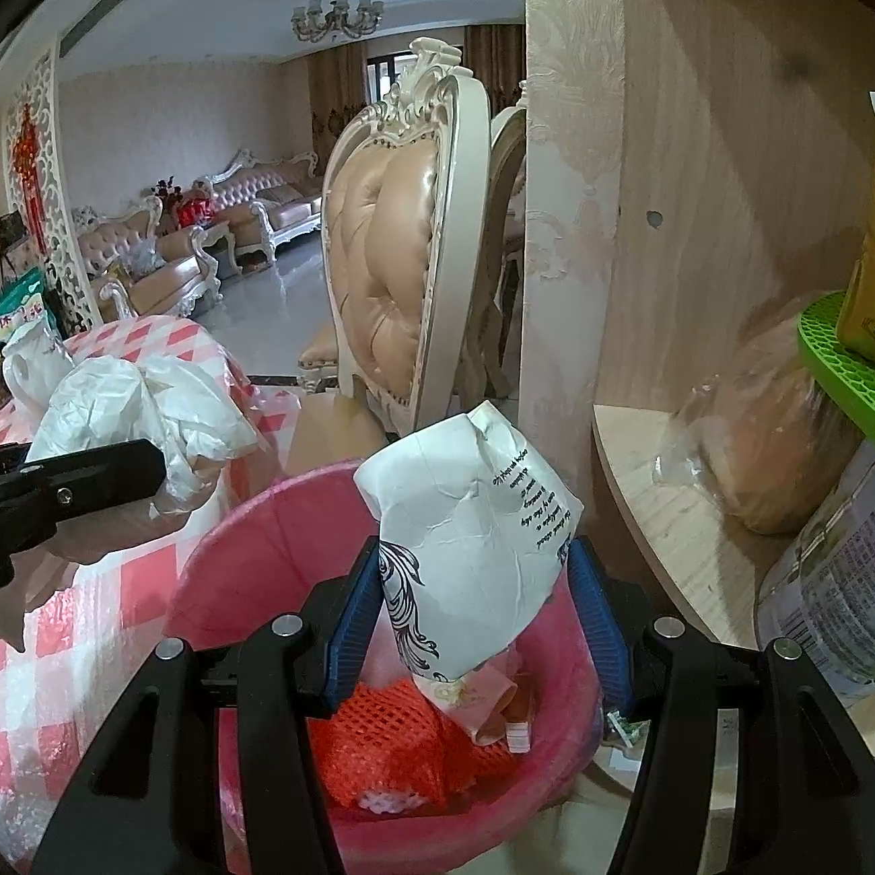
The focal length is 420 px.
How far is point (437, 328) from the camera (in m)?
0.38
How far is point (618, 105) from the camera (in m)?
0.17
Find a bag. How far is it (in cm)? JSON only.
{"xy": [131, 411], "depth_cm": 9.9}
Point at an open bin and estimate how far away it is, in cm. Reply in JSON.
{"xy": [259, 539], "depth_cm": 24.3}
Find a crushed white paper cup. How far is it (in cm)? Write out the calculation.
Pixel: (474, 539)
Edge pixels: (381, 451), (526, 626)
Apparent size = √((526 − 381)² + (626 − 451)²) = 227 px
Real size ≈ 6.0 cm
Depth = focal length × real size ÷ apparent size = 420 × 6.0 ÷ 227 = 11.1 cm
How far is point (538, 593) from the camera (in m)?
0.11
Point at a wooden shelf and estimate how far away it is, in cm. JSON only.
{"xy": [663, 505], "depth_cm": 21.5}
